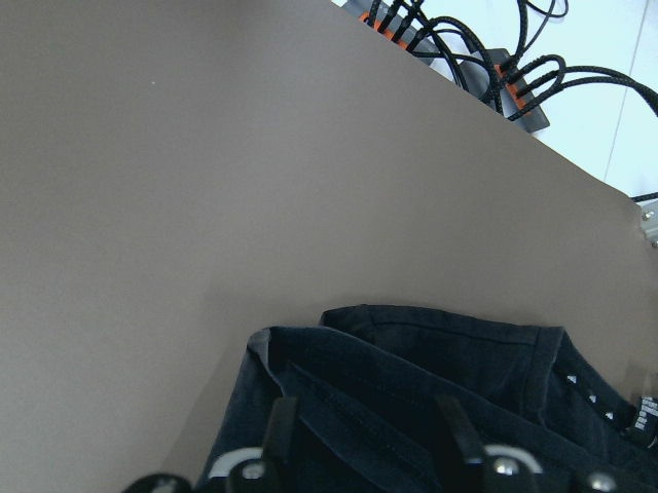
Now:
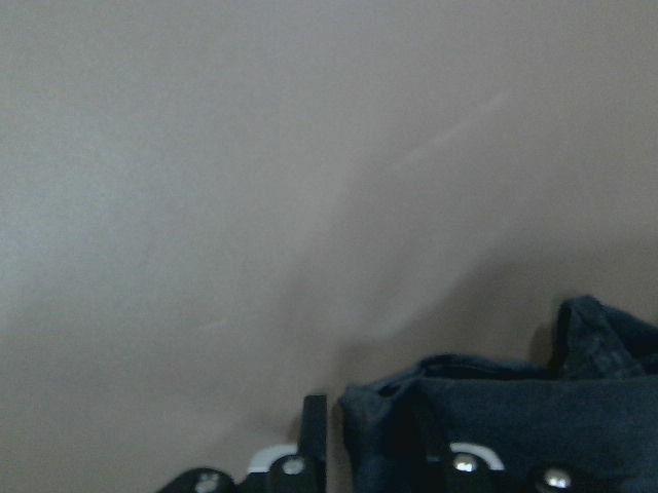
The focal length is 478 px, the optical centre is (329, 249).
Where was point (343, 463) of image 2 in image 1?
out of view
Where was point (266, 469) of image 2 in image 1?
on the gripper
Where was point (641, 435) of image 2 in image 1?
out of view
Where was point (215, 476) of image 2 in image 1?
on the gripper
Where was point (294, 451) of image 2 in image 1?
on the gripper
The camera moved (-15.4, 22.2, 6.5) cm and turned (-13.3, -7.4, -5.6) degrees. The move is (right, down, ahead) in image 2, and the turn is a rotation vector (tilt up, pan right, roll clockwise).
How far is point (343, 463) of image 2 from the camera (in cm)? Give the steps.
Match in image 1: out of view, so can't triangulate
Estimated depth ≈ 16.3 cm
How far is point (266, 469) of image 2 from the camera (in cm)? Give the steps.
Match in image 1: it moves with the camera, so can't triangulate
Estimated depth ≈ 11.2 cm
